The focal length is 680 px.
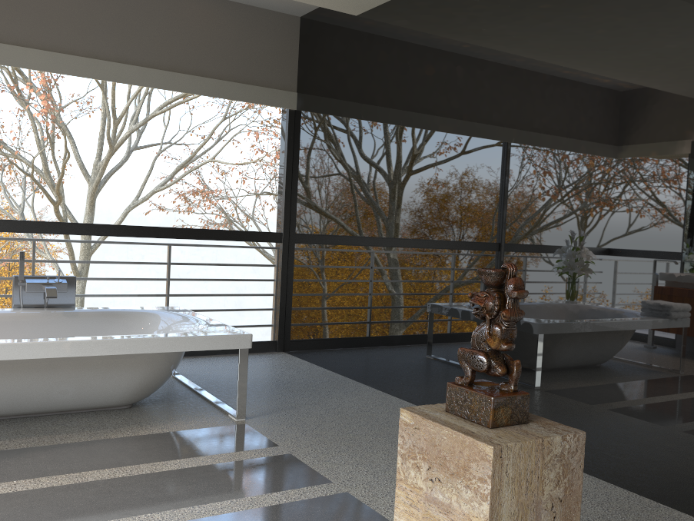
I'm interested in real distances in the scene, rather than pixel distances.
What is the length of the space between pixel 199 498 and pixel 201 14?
4.13 metres

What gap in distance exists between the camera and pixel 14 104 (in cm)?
655

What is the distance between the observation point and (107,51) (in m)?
5.20

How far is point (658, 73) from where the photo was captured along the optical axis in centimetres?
308

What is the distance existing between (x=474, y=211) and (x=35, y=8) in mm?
3498

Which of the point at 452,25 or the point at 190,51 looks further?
the point at 190,51

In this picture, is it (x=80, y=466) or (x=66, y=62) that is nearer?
(x=80, y=466)

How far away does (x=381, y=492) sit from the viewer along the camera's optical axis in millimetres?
2970

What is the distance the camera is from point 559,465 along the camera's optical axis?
1.53 meters

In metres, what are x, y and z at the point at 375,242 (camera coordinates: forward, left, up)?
(4.96, -0.21, 0.13)

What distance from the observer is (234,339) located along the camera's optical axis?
387 centimetres

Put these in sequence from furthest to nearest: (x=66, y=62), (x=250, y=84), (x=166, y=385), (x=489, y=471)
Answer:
(x=250, y=84), (x=66, y=62), (x=166, y=385), (x=489, y=471)

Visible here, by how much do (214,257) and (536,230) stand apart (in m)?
4.64

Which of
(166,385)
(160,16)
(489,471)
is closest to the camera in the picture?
(489,471)

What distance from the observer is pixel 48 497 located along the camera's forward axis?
8.89ft

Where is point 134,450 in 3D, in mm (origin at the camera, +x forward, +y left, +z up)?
(3320, 1040, -932)

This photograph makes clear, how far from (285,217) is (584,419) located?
135 inches

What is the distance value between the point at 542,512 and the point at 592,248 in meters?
2.09

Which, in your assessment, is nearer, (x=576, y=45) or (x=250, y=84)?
(x=576, y=45)

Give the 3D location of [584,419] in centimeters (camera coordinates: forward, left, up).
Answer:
(338, -117, -79)

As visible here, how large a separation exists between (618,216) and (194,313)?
282 centimetres

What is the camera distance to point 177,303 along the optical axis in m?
7.28

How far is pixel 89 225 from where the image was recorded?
524cm
